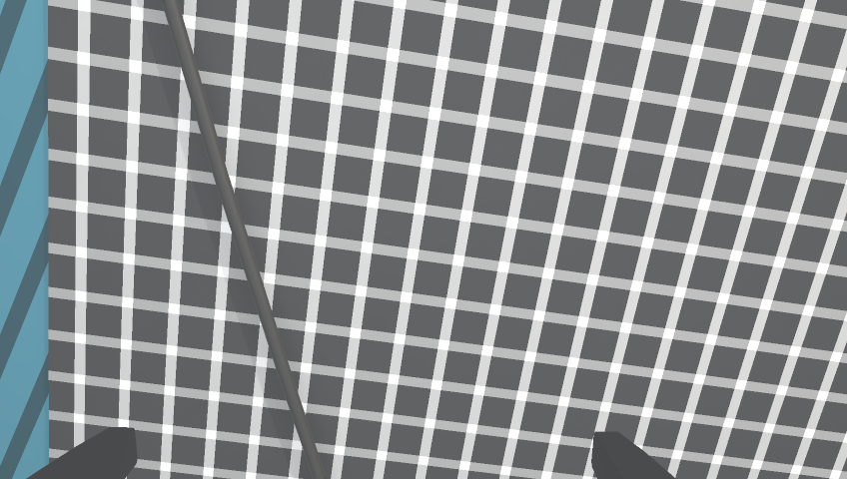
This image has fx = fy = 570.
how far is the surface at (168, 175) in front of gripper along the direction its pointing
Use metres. 0.04 m
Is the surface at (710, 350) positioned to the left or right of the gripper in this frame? Right
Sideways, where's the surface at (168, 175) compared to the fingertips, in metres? Left: 0.05 m
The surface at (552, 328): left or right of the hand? Right
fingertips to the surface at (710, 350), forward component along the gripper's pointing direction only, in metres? 0.04 m
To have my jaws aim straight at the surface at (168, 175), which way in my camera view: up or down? Up
